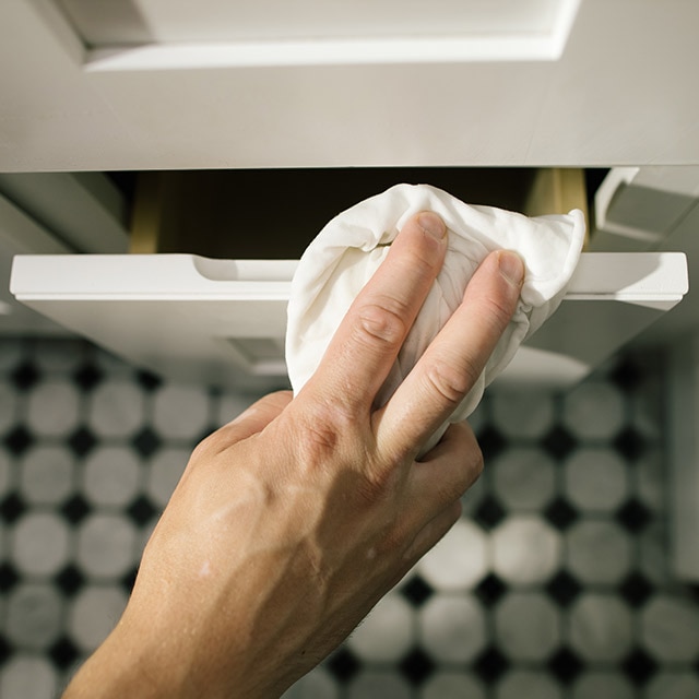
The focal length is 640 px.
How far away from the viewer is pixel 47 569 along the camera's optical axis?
833 millimetres

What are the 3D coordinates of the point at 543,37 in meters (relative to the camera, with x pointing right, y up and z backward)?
(0.08, 0.14, -0.28)

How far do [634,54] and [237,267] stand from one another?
0.24m

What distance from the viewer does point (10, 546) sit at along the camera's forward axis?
0.84 meters

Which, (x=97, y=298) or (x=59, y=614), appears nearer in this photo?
(x=97, y=298)

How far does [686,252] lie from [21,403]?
811mm

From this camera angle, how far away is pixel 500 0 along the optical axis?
0.86 ft

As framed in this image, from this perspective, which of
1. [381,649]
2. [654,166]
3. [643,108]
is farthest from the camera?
[381,649]

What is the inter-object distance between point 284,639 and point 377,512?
0.27 feet

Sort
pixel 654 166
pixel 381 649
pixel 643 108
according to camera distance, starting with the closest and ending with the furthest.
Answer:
pixel 643 108
pixel 654 166
pixel 381 649

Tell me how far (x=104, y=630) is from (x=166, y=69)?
751mm

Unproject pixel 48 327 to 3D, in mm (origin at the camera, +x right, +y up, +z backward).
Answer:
(-330, 25, -705)

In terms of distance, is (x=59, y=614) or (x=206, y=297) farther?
(x=59, y=614)

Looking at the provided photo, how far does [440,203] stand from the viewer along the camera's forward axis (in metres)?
0.34

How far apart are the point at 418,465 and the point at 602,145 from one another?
0.20 meters

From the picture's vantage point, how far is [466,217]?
0.34m

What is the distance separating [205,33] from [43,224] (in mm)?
297

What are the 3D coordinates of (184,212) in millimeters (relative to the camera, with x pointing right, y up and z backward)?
(-143, 118, -553)

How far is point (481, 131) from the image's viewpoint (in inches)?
12.8

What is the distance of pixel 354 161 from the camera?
0.35 metres

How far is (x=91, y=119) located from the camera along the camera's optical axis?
33 cm

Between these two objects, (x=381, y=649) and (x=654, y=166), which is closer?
(x=654, y=166)

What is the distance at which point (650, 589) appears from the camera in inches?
31.0
